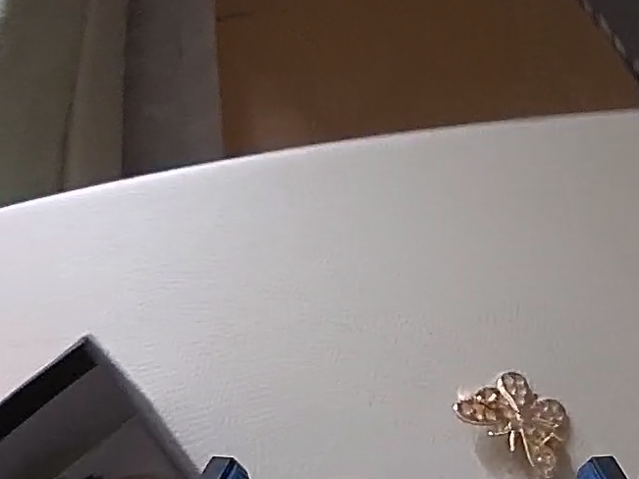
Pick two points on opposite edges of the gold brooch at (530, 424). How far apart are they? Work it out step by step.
Physical size: about 3.4 cm
Opposite edges: (480, 389), (560, 445)
Size in pixels = sqrt((560 - 480)^2 + (445 - 389)^2) = 98 px
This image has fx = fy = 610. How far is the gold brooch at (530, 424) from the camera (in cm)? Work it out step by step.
Distance from the camera = focal length * physical size / size in pixels = 610 * 3.4 / 98 = 21.2 cm
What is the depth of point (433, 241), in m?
0.24
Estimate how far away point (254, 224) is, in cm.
23.5
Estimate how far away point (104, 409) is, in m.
0.17
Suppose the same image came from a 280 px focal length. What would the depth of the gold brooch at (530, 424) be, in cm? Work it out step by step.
Distance from the camera = focal length * physical size / size in pixels = 280 * 3.4 / 98 = 9.7 cm
